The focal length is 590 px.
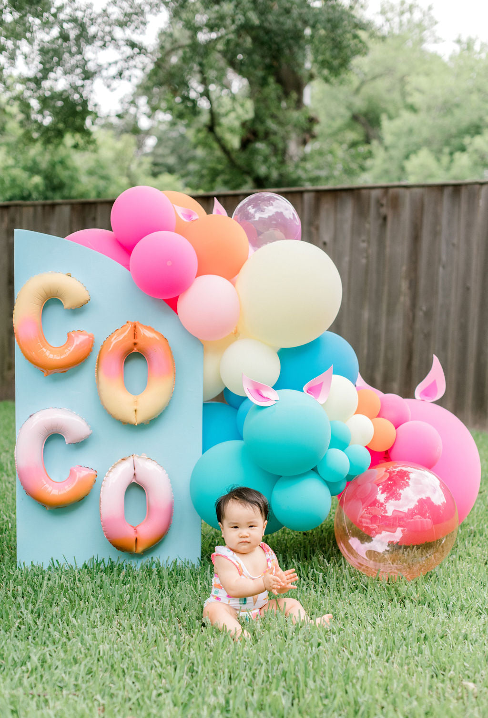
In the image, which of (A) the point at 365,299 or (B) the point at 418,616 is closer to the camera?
(B) the point at 418,616

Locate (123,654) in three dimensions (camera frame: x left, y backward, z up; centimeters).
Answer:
(34, -169, -84)

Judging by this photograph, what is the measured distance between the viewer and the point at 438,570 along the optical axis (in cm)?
240

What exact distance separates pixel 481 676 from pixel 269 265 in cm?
152

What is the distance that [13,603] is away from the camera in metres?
2.02

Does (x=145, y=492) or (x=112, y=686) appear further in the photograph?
(x=145, y=492)

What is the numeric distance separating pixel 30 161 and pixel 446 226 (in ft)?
39.8

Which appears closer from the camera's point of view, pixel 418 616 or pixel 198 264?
pixel 418 616

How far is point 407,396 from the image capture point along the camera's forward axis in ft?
17.9

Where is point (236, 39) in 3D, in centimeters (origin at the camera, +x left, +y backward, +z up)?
(13, -956, 516)

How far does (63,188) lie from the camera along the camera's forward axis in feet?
49.0

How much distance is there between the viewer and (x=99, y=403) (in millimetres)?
2424

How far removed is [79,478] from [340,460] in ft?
3.37

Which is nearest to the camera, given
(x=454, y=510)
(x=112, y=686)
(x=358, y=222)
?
(x=112, y=686)

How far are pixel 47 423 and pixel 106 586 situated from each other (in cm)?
67

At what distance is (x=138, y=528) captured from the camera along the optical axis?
235 centimetres

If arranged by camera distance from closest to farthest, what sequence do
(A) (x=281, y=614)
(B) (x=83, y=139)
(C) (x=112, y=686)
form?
1. (C) (x=112, y=686)
2. (A) (x=281, y=614)
3. (B) (x=83, y=139)

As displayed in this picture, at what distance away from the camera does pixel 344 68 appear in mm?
10695

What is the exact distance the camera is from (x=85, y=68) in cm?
948

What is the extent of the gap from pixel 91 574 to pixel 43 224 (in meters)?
4.69

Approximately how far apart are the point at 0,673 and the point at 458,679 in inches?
48.4

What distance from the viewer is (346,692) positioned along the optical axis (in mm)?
1520

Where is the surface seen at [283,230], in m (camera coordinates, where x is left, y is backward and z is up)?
(-0.18, -2.67, 0.58)
